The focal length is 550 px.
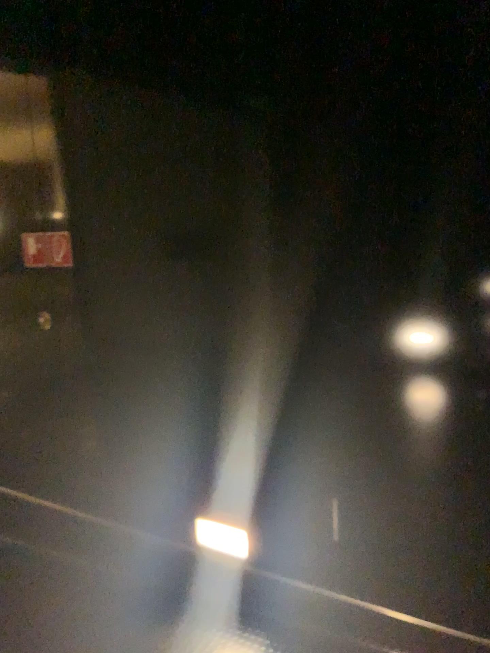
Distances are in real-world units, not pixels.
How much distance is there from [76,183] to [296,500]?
1601 millimetres

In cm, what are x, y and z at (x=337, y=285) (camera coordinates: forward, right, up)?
(185, 31, 11)

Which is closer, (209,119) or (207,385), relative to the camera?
(209,119)

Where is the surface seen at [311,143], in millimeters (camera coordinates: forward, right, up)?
(1806, 222, 581)

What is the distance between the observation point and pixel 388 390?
71.3 inches

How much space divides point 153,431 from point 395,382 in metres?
1.12

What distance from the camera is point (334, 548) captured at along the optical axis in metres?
2.04

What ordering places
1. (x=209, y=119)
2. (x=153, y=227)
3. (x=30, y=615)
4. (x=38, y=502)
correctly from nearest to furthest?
(x=209, y=119), (x=153, y=227), (x=30, y=615), (x=38, y=502)

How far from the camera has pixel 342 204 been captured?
179 cm

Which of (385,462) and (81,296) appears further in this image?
(81,296)

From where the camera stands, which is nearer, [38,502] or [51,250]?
[51,250]

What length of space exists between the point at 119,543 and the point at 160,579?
0.33 m

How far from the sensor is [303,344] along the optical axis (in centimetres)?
195

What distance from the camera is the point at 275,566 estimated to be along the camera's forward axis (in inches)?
86.9

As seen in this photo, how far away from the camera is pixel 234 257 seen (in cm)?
203

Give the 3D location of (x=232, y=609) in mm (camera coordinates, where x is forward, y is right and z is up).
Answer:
(2299, -49, -1216)

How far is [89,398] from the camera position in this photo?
258cm

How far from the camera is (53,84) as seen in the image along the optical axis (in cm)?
234

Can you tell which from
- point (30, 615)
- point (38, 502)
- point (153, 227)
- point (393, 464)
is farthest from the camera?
point (38, 502)

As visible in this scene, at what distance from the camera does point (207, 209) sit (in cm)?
205

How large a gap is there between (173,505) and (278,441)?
0.69 metres

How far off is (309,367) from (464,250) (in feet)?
2.16

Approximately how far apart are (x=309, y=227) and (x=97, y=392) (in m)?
1.31
